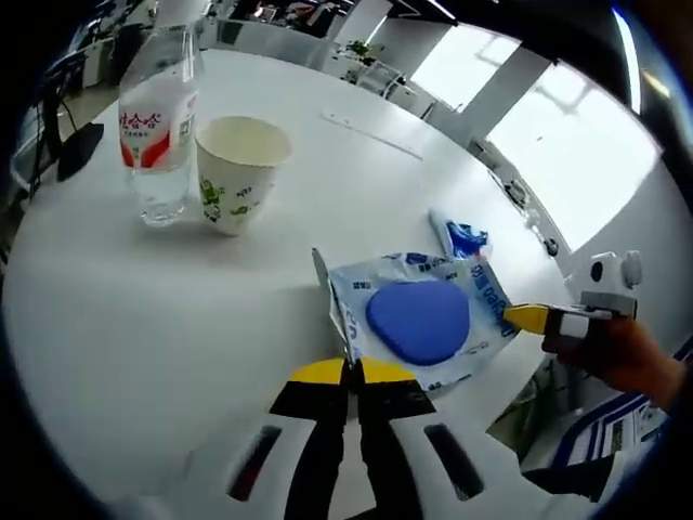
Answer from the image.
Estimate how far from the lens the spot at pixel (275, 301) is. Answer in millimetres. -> 164
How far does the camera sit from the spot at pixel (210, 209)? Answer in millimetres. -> 144
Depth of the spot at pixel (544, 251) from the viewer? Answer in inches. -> 39.9
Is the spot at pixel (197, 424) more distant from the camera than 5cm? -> yes
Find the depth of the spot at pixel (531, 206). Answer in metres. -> 1.854
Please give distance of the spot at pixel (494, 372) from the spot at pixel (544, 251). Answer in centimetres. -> 124.0
